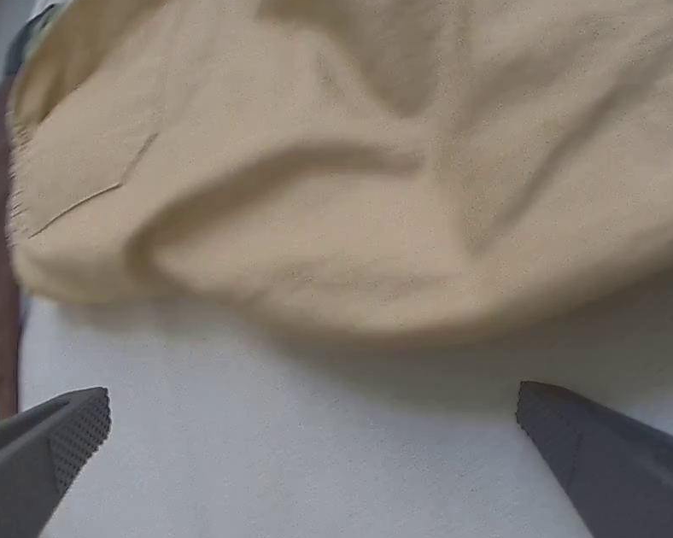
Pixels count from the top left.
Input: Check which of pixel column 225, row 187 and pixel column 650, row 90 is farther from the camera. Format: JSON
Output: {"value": "pixel column 225, row 187"}
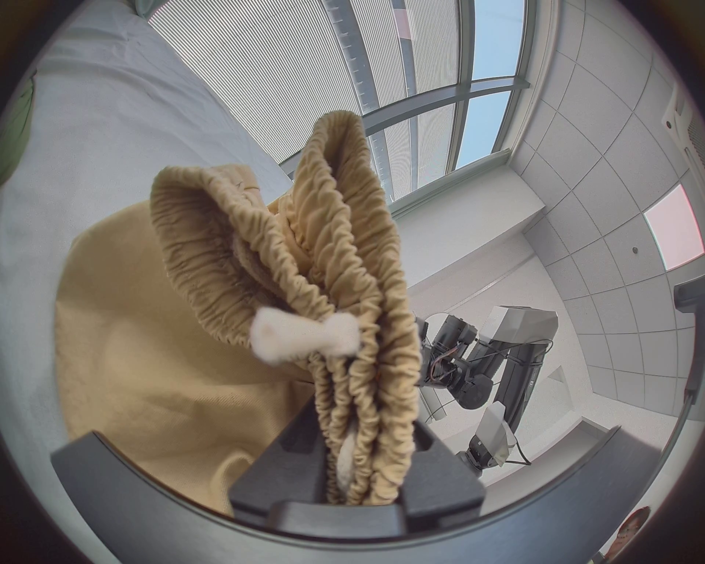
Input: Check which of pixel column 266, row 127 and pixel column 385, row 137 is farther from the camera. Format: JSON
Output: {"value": "pixel column 385, row 137"}
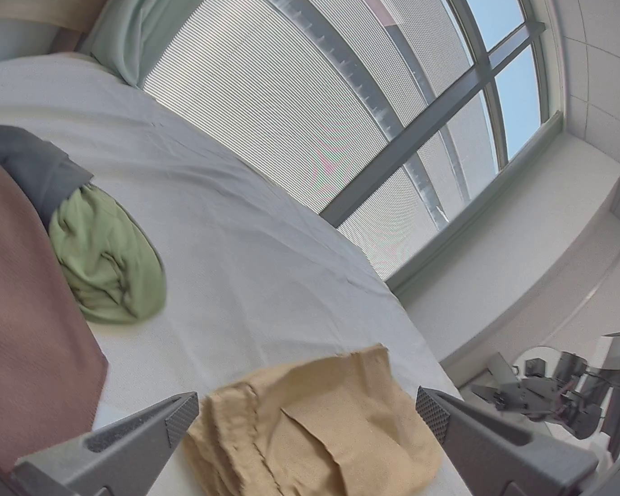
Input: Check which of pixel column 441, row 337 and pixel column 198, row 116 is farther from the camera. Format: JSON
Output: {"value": "pixel column 441, row 337"}
